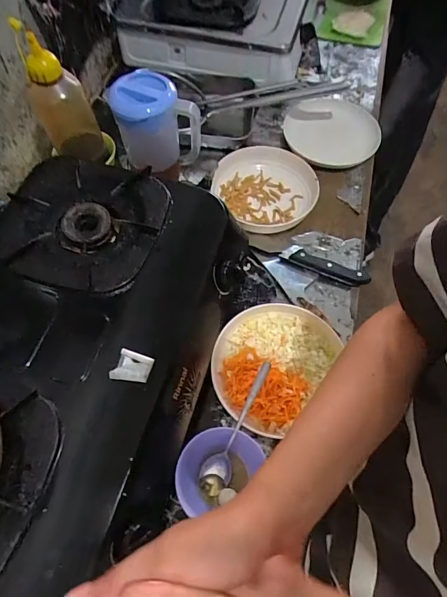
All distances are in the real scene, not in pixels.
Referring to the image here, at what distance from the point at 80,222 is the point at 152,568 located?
1.537 feet

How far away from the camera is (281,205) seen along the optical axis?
2.381 feet

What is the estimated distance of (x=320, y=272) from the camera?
0.652 m

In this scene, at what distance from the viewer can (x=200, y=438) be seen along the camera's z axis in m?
0.488

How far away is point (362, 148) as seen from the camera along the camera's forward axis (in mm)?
878

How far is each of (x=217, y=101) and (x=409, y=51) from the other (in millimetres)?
694

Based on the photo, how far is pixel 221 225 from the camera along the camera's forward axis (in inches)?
25.04

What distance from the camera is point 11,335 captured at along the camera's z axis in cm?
61.1

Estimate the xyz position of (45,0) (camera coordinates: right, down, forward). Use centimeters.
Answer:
(-30.5, -51.1, 66.7)

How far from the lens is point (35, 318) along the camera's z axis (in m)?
0.648

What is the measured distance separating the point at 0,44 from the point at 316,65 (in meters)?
0.731

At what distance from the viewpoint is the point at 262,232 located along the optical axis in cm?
67.7

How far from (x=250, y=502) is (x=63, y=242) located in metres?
0.467

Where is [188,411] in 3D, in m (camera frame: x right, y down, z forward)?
(-0.046, 0.147, 0.506)

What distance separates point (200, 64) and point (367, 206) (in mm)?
499

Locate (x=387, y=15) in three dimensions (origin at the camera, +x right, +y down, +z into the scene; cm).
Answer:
(47.2, -81.1, 111.6)

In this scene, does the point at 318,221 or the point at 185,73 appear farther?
the point at 185,73

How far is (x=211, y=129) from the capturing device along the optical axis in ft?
2.918

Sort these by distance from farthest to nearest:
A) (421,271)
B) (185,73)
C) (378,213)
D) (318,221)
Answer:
1. (378,213)
2. (185,73)
3. (318,221)
4. (421,271)

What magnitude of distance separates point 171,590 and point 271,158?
27.48 inches

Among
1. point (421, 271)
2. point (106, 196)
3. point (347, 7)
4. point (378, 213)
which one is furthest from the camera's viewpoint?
point (378, 213)

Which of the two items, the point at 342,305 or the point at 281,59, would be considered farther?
the point at 281,59
